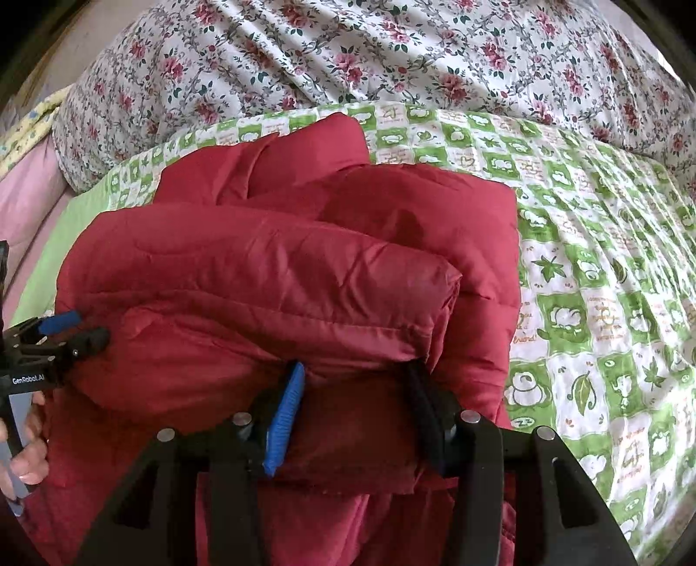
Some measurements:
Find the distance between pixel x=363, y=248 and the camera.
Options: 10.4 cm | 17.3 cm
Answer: 10.4 cm
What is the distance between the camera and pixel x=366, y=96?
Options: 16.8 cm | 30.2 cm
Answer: 30.2 cm
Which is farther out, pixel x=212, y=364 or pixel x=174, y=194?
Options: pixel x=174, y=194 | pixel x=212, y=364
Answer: pixel x=174, y=194
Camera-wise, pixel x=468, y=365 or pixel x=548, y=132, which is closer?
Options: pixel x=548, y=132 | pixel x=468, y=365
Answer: pixel x=468, y=365
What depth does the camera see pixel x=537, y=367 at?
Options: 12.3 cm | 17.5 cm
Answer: 12.3 cm
